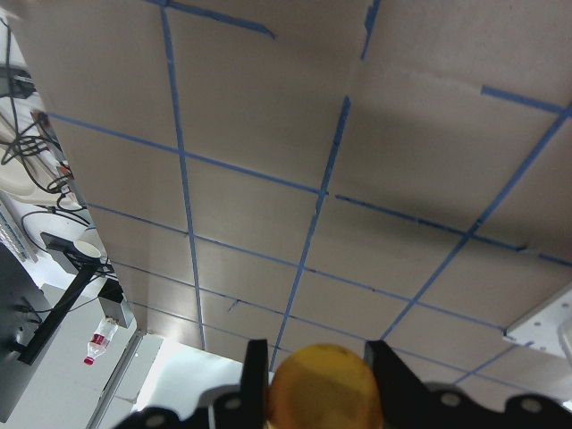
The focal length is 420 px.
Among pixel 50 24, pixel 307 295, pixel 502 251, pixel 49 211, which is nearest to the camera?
pixel 50 24

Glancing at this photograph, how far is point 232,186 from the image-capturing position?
2.343ft

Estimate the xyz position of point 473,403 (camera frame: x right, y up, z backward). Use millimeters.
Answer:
(49, -50, -110)

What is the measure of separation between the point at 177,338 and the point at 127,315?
18.7 cm

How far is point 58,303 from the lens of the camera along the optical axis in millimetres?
1199

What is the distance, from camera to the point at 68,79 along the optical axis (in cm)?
62.2

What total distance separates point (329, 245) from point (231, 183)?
0.703ft

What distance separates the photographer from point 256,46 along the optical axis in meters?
0.500

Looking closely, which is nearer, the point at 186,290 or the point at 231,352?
the point at 186,290

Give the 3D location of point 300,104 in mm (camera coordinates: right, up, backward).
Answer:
(17, 145, -547)

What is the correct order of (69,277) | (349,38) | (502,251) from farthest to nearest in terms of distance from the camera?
(69,277) > (502,251) > (349,38)

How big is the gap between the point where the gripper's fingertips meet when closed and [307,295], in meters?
0.796

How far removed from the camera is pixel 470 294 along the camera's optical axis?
2.551 ft

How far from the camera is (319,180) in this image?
65.0 cm

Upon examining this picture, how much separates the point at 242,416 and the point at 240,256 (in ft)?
2.583

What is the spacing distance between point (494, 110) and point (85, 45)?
21.02 inches

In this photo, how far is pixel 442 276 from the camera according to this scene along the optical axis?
0.758m

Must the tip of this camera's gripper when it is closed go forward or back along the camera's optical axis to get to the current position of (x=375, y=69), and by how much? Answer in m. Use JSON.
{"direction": "forward", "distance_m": 0.324}

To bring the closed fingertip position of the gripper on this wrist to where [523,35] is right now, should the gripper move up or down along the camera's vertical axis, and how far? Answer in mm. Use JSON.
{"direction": "up", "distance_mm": 238}

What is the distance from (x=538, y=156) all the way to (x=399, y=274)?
0.345 meters

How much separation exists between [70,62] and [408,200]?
0.535 meters

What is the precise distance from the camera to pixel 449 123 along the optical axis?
1.683 feet

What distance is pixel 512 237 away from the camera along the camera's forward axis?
0.635 m

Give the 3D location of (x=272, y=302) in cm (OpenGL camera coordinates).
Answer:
(-3.9, -21.6, -102.0)

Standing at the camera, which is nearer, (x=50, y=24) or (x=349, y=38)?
(x=349, y=38)

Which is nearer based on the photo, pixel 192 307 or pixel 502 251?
pixel 502 251

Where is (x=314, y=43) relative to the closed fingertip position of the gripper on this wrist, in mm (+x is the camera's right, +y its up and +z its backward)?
(18, 255, -318)
